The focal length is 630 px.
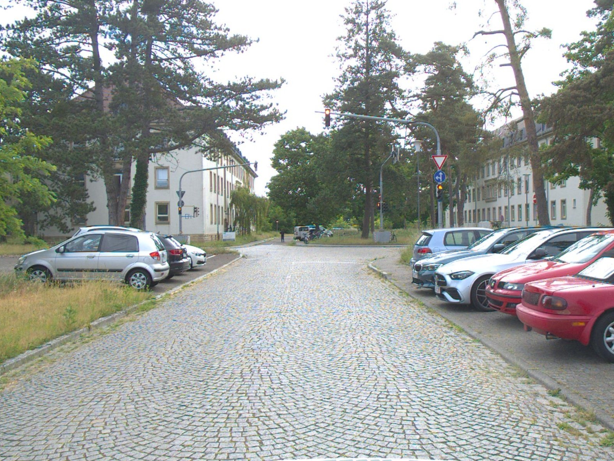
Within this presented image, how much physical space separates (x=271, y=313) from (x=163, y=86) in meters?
25.4

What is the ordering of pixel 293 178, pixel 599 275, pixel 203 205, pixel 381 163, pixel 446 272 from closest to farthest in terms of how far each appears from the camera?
pixel 599 275
pixel 446 272
pixel 381 163
pixel 203 205
pixel 293 178

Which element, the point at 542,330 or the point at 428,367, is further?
the point at 542,330

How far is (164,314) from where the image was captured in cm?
1187

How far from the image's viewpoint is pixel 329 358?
7.44 meters

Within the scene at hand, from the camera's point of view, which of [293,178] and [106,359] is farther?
[293,178]

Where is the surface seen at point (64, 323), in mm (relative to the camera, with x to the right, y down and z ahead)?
(-3775, 1380, 9953)

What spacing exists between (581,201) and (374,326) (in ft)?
206

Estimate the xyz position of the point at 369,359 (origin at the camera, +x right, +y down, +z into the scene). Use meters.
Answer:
(0.74, 1.44, 7.35)

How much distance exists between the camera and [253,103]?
36.8 m

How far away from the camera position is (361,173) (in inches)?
2322

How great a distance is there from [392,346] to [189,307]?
5838mm

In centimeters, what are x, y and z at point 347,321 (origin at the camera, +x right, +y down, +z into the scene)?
(66, 142, 1024)

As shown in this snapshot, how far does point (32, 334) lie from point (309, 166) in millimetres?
63217

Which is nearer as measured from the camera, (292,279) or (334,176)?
(292,279)

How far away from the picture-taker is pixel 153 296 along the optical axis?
49.0ft

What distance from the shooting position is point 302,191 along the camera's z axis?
7187cm

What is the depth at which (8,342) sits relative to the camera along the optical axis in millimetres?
8123

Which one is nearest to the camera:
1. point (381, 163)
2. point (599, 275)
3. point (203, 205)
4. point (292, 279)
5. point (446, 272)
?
point (599, 275)

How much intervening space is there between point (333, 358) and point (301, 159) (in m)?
66.2

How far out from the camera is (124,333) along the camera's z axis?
9.78m

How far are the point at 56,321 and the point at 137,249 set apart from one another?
21.9 feet

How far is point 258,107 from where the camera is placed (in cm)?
3522
